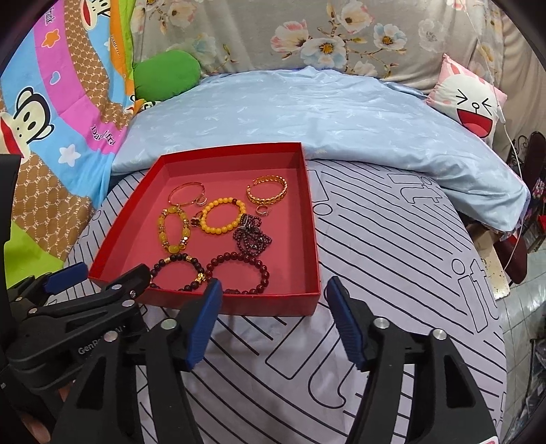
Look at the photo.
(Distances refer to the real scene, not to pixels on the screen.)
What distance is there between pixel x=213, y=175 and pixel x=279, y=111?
239 mm

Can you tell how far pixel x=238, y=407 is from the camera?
129 mm

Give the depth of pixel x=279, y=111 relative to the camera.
440 mm

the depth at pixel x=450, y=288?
176 mm

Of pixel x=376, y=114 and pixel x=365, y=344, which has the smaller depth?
pixel x=365, y=344

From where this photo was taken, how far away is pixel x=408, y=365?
135 mm

